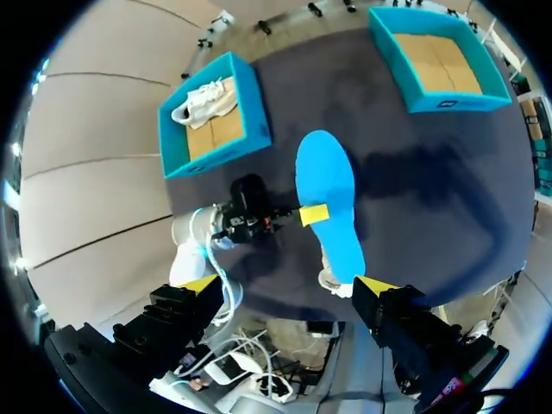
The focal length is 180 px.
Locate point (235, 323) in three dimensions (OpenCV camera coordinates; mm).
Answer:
(-657, 1374, 1884)

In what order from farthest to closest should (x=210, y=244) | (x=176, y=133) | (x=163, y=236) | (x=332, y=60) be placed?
(x=163, y=236), (x=176, y=133), (x=332, y=60), (x=210, y=244)

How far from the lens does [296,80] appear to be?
44.0 centimetres

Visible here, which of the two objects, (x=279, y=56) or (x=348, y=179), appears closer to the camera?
(x=348, y=179)

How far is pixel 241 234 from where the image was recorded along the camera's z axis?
0.898 feet

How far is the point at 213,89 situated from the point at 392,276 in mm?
804

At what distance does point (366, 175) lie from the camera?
444 mm

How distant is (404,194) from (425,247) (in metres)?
0.18

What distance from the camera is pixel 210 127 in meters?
0.57

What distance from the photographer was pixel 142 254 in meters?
1.15

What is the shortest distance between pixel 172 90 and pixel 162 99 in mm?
158

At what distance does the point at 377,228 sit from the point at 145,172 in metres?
1.79

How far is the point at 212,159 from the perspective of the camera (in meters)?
0.49

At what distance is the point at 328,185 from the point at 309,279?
1.340 feet

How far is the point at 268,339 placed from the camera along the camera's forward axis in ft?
6.08

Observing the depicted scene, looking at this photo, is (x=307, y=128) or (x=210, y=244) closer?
(x=210, y=244)

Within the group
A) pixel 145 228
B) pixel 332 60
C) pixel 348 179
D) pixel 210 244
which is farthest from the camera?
pixel 145 228

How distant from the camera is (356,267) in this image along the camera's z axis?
0.871 feet

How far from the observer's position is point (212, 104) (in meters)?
0.47

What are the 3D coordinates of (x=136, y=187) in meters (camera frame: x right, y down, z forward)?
(-1.304, -0.213, 1.154)

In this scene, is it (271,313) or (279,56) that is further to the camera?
(271,313)

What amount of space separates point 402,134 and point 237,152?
1.523 feet

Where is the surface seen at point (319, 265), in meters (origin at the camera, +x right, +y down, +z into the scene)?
(0.099, 0.166, 0.547)
